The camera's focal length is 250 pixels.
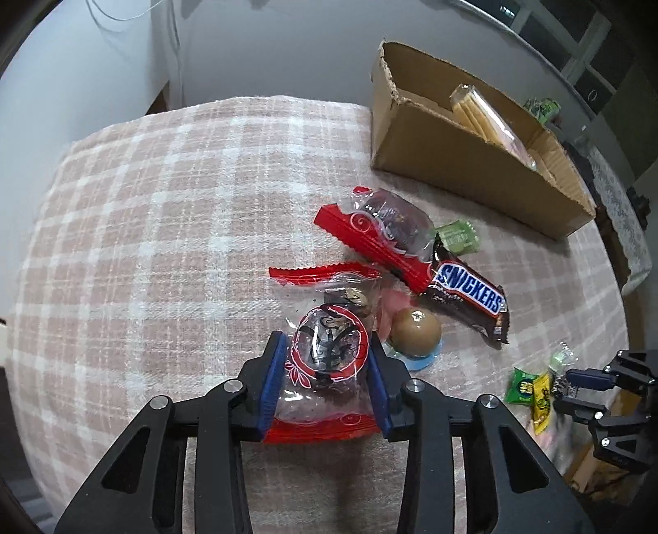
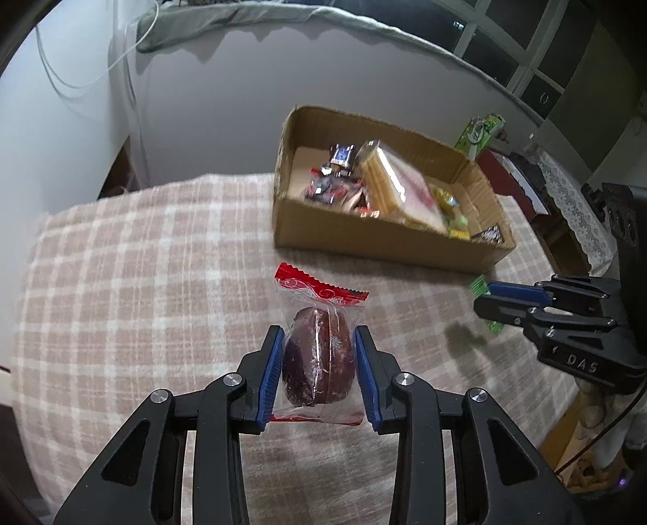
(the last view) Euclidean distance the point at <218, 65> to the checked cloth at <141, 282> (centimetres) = 53.6
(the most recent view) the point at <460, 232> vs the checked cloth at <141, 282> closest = checked cloth at <141, 282>
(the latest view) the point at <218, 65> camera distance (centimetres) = 39.6
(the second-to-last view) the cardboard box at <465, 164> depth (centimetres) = 14.7
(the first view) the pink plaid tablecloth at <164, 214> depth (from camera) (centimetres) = 13.5
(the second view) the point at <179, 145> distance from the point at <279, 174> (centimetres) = 58.4
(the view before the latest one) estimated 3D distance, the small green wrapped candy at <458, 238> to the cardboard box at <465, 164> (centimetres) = 5.4
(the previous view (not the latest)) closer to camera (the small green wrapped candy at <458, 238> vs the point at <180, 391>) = point at <180, 391>
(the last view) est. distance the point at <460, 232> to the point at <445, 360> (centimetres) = 15.8
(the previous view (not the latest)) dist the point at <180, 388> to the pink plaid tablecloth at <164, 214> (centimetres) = 10.5
